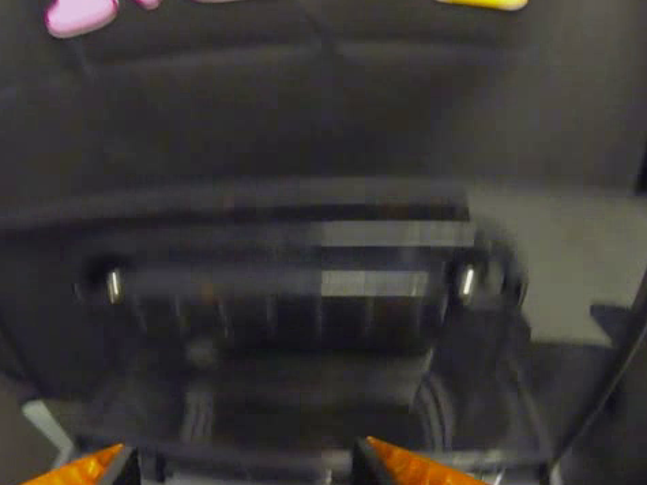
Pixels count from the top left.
estimated depth of the surface at <595, 161> (centimeters) ... 63.1
camera range to the surface at <455, 53> (centimeters) ... 54.4
depth to the surface at <559, 135> (centimeters) ... 61.0
sensor-to-surface at <139, 135> distance (centimeters) ... 59.1
the surface at <6, 391>–the surface at <595, 161> distance (centimeters) ... 85.2
the surface at <589, 113> camera distance (centimeters) ... 58.7
measured depth of the surface at <83, 173> (centimeters) ... 61.8
the surface at <6, 391> distance from lens (centimeters) ... 28.5
